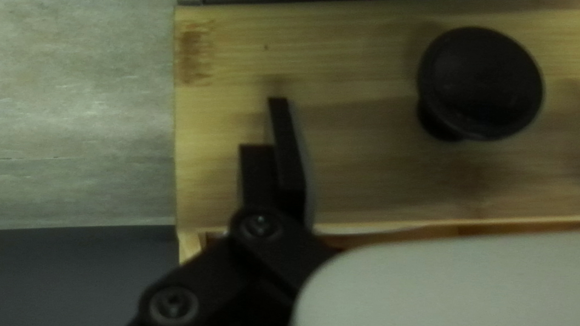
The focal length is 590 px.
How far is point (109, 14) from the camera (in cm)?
19.6
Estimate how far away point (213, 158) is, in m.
0.163
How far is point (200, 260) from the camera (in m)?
0.106
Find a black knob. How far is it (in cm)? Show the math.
Pixel: (479, 83)
Edges: (416, 84), (543, 84)
Size in the image = 543 - 416 = 127 px
Real size ≈ 3.3 cm
Depth = focal length * real size / size in the image = 590 * 3.3 / 127 = 15.3 cm
